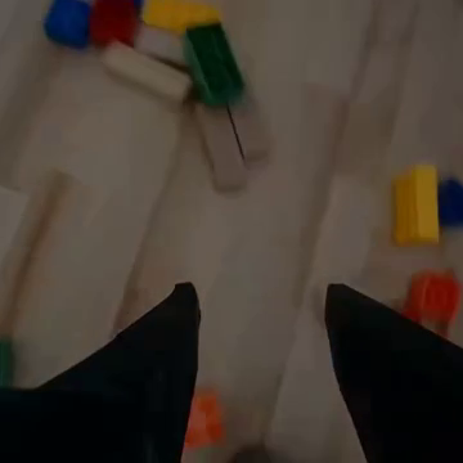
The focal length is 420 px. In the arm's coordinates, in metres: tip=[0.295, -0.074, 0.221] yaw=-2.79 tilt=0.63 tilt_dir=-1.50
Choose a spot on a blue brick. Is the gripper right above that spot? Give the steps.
Blue brick: at (62, 18)
Going straight down, the gripper lands at: (187, 331)
Offset right in the picture: about -0.110 m
Offset up in the picture: about 0.243 m
Picture right, in the arm's axes = (cos(yaw), sin(yaw)) = (cos(-2.79), sin(-2.79)) = (-0.939, -0.344)
Picture up, in the arm's axes = (-sin(yaw), cos(yaw)) = (0.344, -0.939)
Move = offset right * picture right + offset up * picture up = -0.110 * (-0.939, -0.344) + 0.243 * (0.344, -0.939) = (0.187, -0.190) m
New position = tip + move = (0.295, -0.074) + (0.187, -0.190) = (0.482, -0.264) m
Length of the move = sqrt(0.187^2 + (-0.190)^2) = 0.267 m
Lined up (within 0.02 m)? 0.267 >= 0.02, so no
